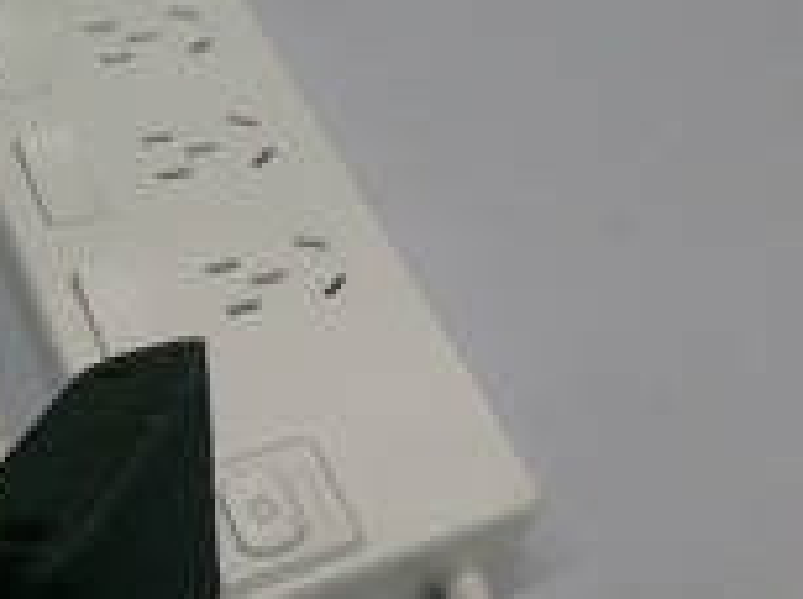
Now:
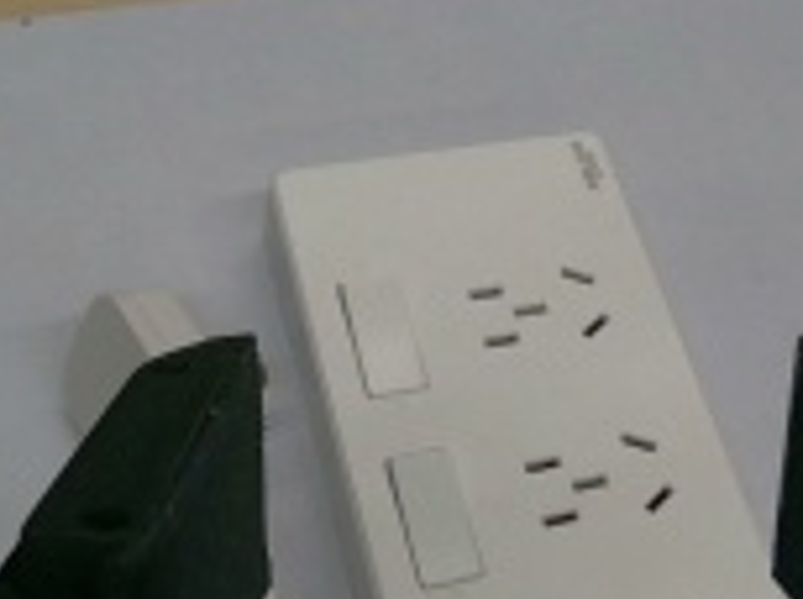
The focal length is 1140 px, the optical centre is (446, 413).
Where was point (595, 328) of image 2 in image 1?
[200, 47]
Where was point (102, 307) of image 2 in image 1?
out of view
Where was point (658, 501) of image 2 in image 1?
[263, 159]
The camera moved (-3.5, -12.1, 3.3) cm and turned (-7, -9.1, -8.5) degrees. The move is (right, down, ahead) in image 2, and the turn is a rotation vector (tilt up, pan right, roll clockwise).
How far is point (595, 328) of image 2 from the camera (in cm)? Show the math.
In image 1: (200, 47)
Lens distortion: small
Without the rotation = (200, 47) rotated by (7, 9.1, 8.5) degrees = (445, -126)
Shift in y = -126 - 328 = -454 px
Pixels from centre = -126 - 413 = -539 px
Depth = (focal length * move down - pixels from centre * move ahead) / shift = (1140 * (-12.1) - (-539) * 3.3) / (-454) = (-13794 - (-1778.7)) / (-454) = -12015.3 / (-454) = 26.5 cm
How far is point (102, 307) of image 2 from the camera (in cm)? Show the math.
In image 1: out of view, so can't triangulate
Estimated depth ~ 23.7 cm
